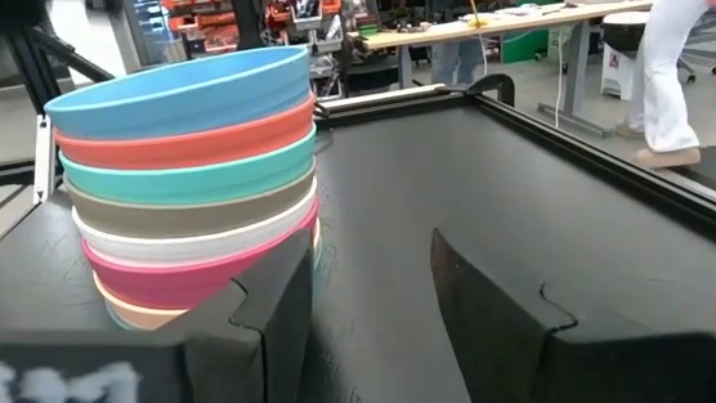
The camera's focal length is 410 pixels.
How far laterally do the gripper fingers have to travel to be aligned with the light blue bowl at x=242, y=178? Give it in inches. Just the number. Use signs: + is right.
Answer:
-2.2
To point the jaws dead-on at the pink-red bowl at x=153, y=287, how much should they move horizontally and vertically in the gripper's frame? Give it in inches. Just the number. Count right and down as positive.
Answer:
[-4.1, 3.0]
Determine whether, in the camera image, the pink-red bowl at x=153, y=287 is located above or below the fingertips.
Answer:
below
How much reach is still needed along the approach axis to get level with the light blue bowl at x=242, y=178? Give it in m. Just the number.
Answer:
0.096
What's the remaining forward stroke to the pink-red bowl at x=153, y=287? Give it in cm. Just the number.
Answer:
8.5
